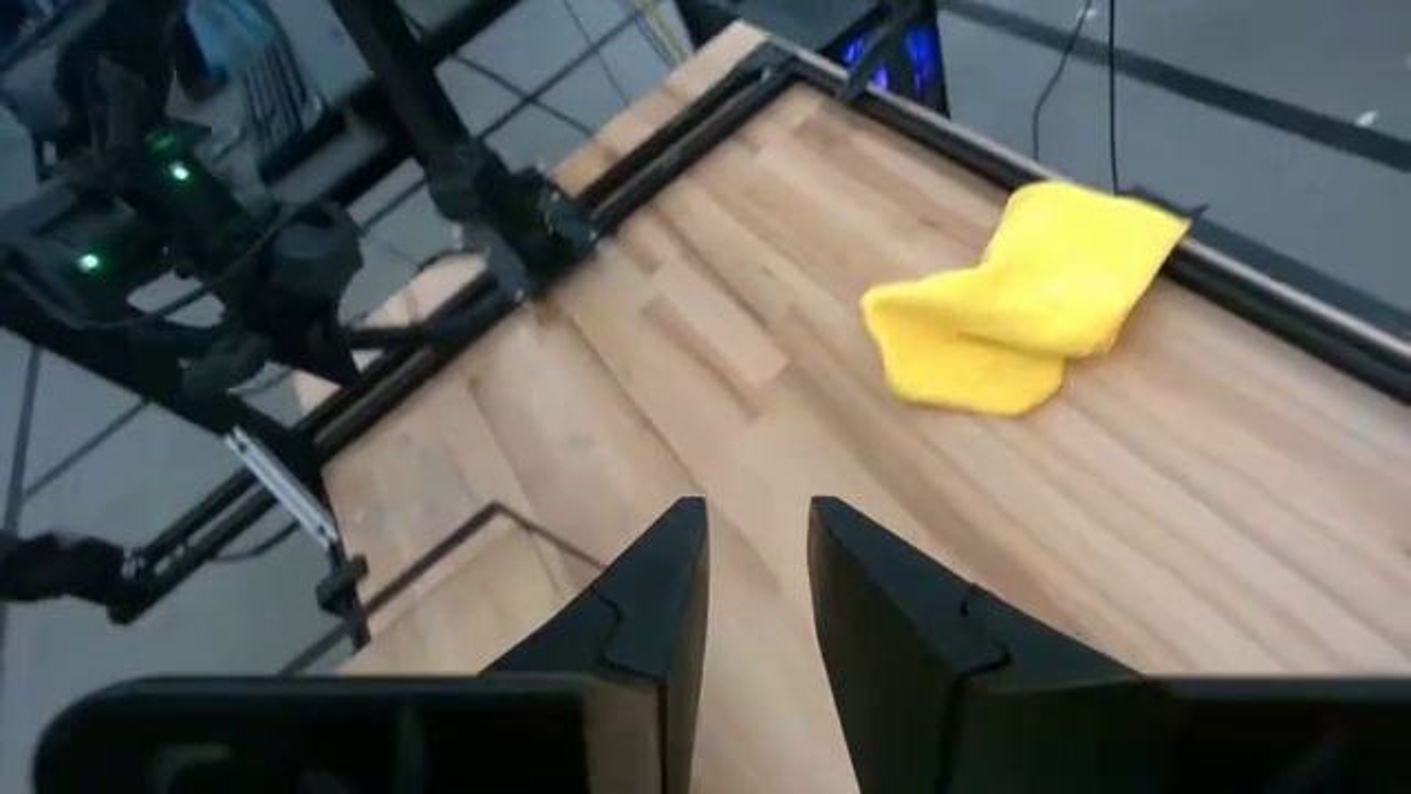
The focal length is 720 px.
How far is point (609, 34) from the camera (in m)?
2.435
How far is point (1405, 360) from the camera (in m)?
0.461
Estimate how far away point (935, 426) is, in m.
0.573
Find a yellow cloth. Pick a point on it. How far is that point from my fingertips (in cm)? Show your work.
Where the fingertips would meet: pixel (772, 525), depth ≈ 10.9 cm
Yellow cloth: pixel (1026, 298), depth ≈ 54.6 cm
Forward = object depth − fingertip depth = 54.6 − 10.9 = 43.7 cm
Right of the fingertips ≈ 23.7 cm
Down from the fingertips ≈ -9.8 cm
Total distance = √(forward² + right² + down²) = √(43.7² + 23.7² + (-9.8)²) = 50.7 cm
